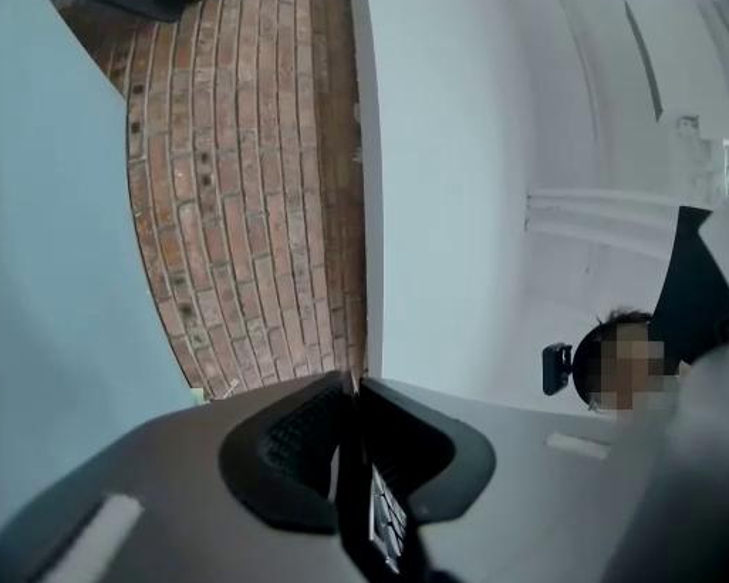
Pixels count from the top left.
<question>I want the one farther from the camera, the spot at (x=286, y=323) or the spot at (x=289, y=189).</question>
<answer>the spot at (x=286, y=323)</answer>
<question>I want the one farther from the camera, the spot at (x=337, y=297) or the spot at (x=355, y=178).</question>
<answer>the spot at (x=337, y=297)</answer>
<question>I want the one farther from the camera, the spot at (x=166, y=287) or the spot at (x=425, y=243).</question>
<answer>the spot at (x=425, y=243)</answer>
<question>What's the camera depth reading for the spot at (x=348, y=120) in metres?</question>
<answer>0.580 m</answer>
